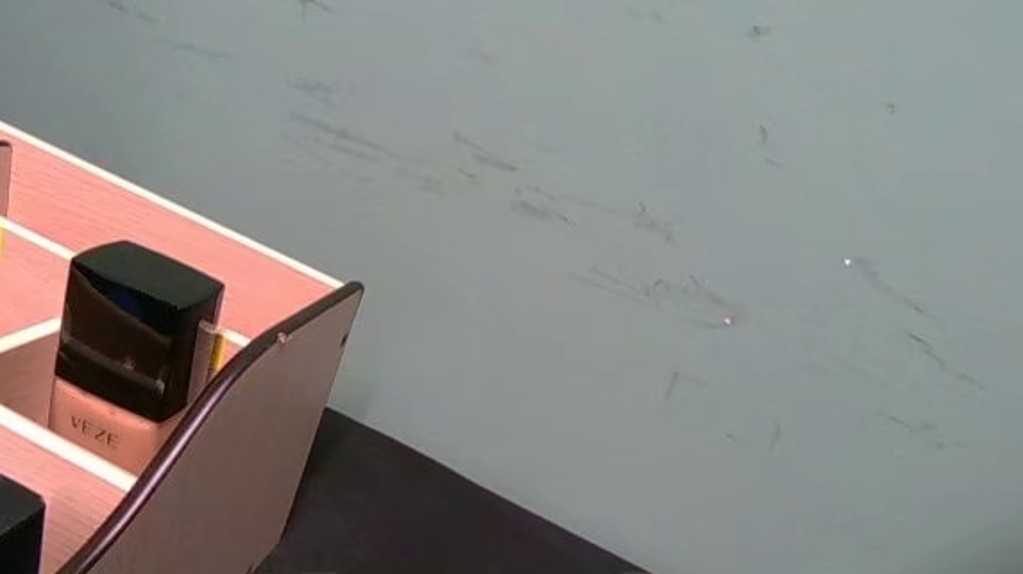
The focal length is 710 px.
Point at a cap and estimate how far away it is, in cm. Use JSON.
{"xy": [138, 304], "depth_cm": 19.7}
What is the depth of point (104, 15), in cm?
42.5
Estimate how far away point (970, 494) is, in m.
0.369
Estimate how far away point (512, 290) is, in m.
0.407
